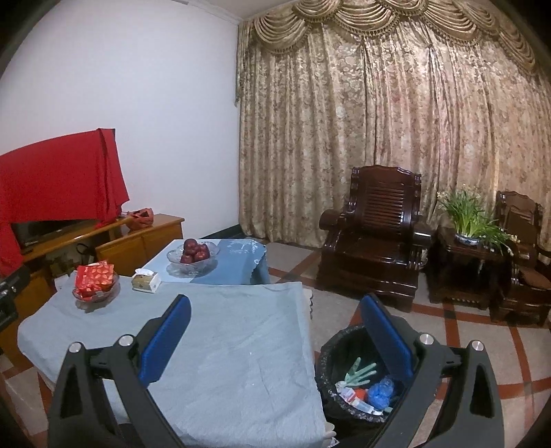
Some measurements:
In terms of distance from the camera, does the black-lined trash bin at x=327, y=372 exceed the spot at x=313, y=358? No
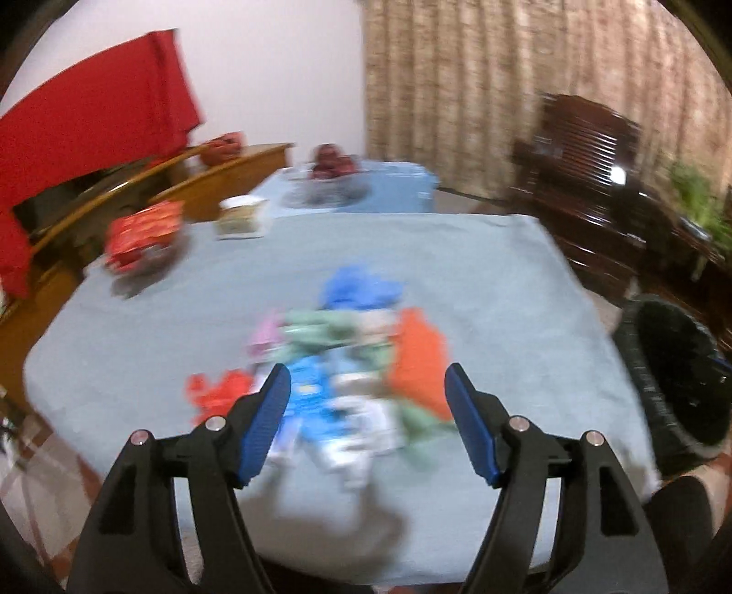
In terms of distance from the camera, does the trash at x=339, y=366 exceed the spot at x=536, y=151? No
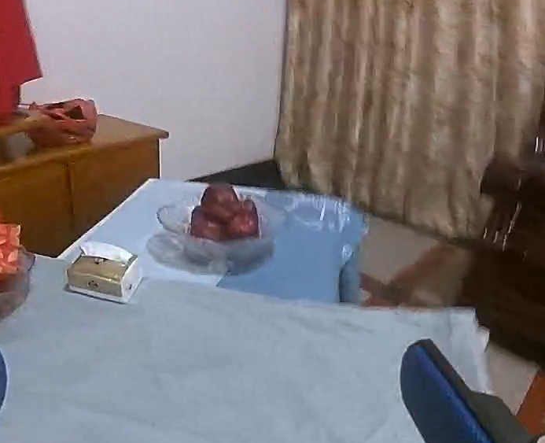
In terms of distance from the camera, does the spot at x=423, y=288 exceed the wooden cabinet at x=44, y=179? Yes
